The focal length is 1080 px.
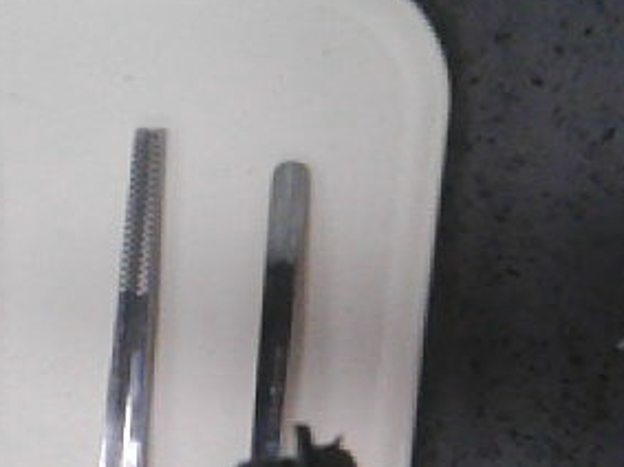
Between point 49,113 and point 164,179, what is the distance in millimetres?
33

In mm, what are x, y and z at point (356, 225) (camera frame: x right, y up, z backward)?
(11, 2, -269)

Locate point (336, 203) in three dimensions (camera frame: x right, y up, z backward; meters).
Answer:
(0.006, 0.007, -0.269)

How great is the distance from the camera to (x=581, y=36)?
274 millimetres

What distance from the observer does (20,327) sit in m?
0.265

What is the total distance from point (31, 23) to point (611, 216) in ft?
0.497

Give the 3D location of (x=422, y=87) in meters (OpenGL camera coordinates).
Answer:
(0.027, 0.036, -0.265)

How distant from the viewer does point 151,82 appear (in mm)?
269

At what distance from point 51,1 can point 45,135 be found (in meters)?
0.033

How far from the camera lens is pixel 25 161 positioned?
0.268 m

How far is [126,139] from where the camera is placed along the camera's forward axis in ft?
0.880

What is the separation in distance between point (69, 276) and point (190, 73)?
59mm

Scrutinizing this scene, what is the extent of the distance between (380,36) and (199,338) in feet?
0.284

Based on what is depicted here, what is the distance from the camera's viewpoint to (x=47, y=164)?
268 millimetres

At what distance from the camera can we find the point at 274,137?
0.269 metres

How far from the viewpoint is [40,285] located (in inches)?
10.48

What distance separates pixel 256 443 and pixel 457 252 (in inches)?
2.69

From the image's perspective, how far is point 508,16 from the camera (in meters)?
0.274
